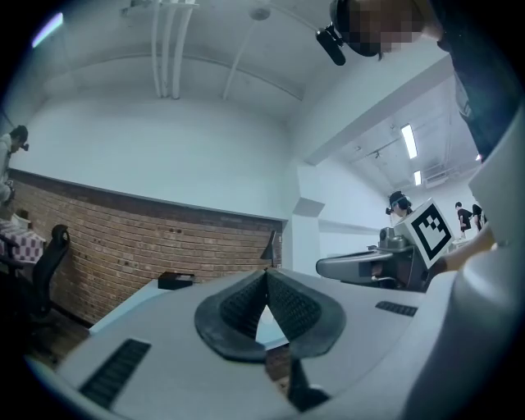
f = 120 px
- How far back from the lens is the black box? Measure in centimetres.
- Approximately 66.6 centimeters
